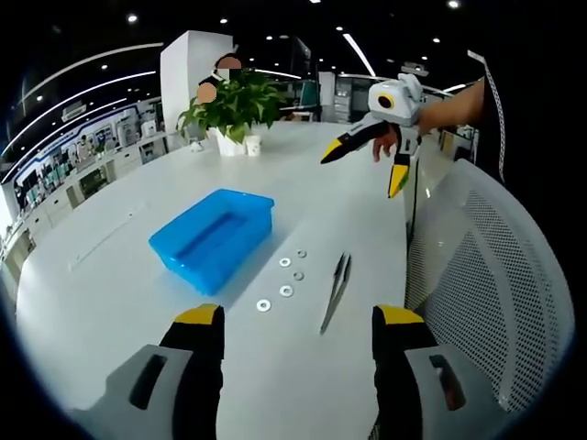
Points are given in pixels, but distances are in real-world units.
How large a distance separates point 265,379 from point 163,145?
4.439 m

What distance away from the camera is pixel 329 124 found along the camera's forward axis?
151.0cm

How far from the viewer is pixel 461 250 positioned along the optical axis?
0.183m

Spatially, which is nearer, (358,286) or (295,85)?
(358,286)

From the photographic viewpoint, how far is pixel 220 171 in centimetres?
55.3

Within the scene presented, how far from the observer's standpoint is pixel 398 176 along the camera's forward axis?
0.803 ft

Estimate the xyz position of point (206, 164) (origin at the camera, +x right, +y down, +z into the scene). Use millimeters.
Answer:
(-328, -205, 629)

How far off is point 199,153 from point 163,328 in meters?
0.827

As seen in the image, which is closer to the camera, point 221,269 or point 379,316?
point 379,316

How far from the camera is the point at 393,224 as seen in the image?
1.056 feet

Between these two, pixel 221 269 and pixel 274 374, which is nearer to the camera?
pixel 274 374

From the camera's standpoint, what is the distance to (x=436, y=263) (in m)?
0.222

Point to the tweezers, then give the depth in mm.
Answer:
[337, 280], 230 mm

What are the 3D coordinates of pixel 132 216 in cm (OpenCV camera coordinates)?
(-41.3, -1.1, 35.7)

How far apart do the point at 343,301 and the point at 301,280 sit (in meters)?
0.057

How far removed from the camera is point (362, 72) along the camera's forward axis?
14.362 ft

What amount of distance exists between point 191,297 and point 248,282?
7.8cm

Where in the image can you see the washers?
(298,276)

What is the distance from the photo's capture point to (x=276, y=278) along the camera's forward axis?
235 mm
